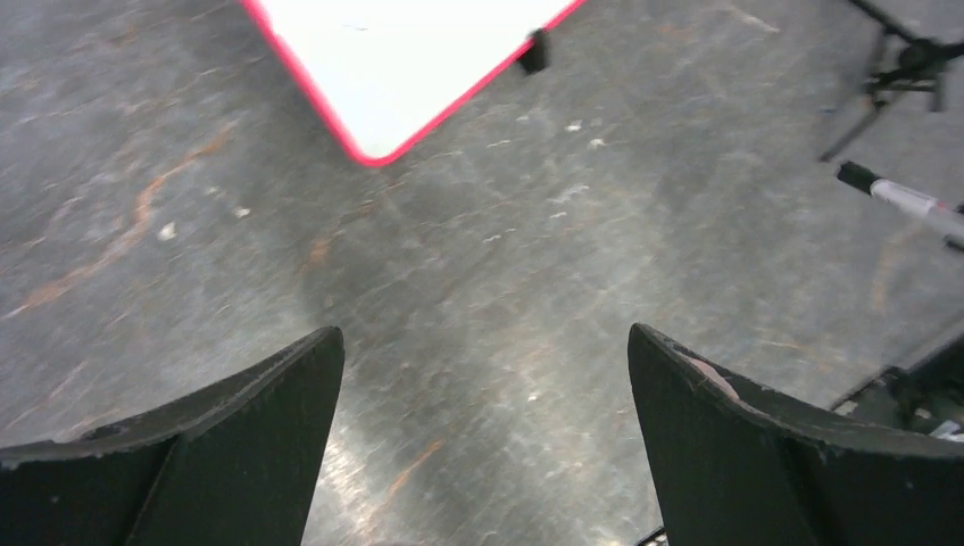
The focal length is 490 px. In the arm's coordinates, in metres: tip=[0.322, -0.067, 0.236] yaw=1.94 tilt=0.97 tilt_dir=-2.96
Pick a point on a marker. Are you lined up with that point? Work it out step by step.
Marker: pixel (872, 184)
Where the gripper would land, going straight down: (407, 317)
Error right in the picture ≈ 0.235 m
Error up in the picture ≈ 0.072 m
Picture right, in the arm's axes = (cos(yaw), sin(yaw)) = (cos(1.94), sin(1.94)) = (-0.361, 0.933)
Picture up, in the arm's axes = (-sin(yaw), cos(yaw)) = (-0.933, -0.361)
Move = error right × picture right + error up × picture up = 0.235 × (-0.361, 0.933) + 0.072 × (-0.933, -0.361) = (-0.152, 0.193) m
New position = tip + move = (0.322, -0.067) + (-0.152, 0.193) = (0.170, 0.126) m
Distance to move = √((-0.152)² + 0.193²) = 0.246 m
Lined up (within 0.02 m)? 0.246 ≥ 0.02, so no
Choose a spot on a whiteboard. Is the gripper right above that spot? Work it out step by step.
Whiteboard: pixel (390, 59)
Where the gripper would land, going straight down: (407, 317)
Error right in the picture ≈ -0.017 m
Error up in the picture ≈ 0.165 m
Picture right, in the arm's axes = (cos(yaw), sin(yaw)) = (cos(1.94), sin(1.94)) = (-0.361, 0.933)
Picture up, in the arm's axes = (-sin(yaw), cos(yaw)) = (-0.933, -0.361)
Move = error right × picture right + error up × picture up = -0.017 × (-0.361, 0.933) + 0.165 × (-0.933, -0.361) = (-0.148, -0.075) m
New position = tip + move = (0.322, -0.067) + (-0.148, -0.075) = (0.174, -0.142) m
Distance to move = √((-0.148)² + (-0.075)²) = 0.166 m
Lined up (within 0.02 m)? 0.166 ≥ 0.02, so no
